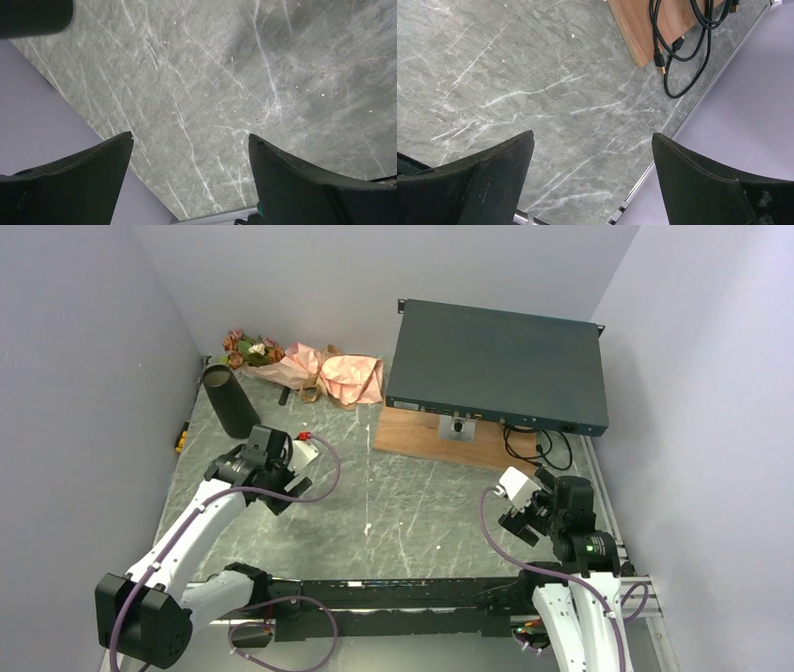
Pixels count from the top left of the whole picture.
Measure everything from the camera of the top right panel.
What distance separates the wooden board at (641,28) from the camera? approx. 28.5 cm
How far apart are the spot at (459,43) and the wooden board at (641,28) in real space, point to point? approx. 22.1 cm
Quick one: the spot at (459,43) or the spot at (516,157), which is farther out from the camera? the spot at (459,43)
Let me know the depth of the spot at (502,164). approx. 10.3 cm
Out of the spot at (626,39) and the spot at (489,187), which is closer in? the spot at (489,187)
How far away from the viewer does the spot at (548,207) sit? approx. 28.8 cm
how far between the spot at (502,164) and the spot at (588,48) approx. 20.0 cm
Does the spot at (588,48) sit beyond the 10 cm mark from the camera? yes
